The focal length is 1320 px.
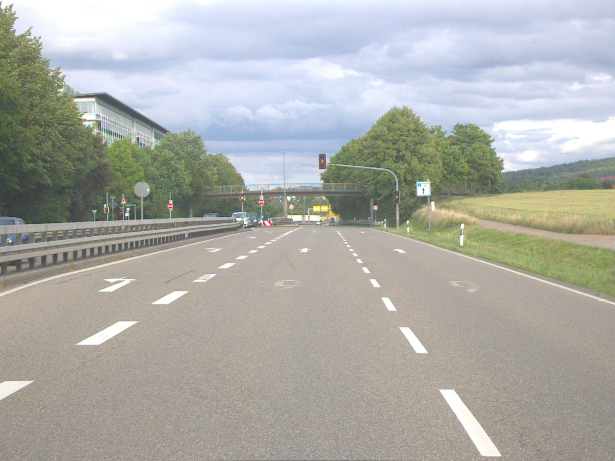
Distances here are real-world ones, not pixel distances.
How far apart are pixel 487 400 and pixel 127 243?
33.3 meters

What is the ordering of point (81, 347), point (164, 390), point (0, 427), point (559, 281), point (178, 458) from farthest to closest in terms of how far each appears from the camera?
1. point (559, 281)
2. point (81, 347)
3. point (164, 390)
4. point (0, 427)
5. point (178, 458)

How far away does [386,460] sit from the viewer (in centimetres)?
796

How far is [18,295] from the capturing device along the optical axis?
22890 millimetres

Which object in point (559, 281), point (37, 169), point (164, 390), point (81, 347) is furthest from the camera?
point (37, 169)

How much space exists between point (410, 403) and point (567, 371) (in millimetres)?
2615

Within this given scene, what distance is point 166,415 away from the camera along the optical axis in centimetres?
962

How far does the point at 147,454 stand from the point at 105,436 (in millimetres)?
705

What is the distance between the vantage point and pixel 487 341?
50.2 ft

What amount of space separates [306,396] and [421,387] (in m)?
1.11

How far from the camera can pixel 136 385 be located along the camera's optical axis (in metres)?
11.3

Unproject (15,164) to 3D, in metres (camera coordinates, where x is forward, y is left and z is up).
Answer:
(70.81, 15.72, 3.51)

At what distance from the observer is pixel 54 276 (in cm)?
2842

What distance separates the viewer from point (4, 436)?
8.74 meters

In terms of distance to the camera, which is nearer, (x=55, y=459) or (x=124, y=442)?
(x=55, y=459)

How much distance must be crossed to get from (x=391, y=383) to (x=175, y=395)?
1960mm

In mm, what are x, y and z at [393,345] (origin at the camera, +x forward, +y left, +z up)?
(14707, -954, -1275)

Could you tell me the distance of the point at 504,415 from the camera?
9.84 m

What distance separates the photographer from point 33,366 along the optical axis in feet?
41.8

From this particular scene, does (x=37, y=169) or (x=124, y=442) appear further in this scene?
(x=37, y=169)

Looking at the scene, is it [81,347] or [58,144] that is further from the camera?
[58,144]

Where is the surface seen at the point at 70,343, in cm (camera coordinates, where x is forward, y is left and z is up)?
(1486, 267, -127)

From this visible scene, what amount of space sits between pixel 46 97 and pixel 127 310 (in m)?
59.3
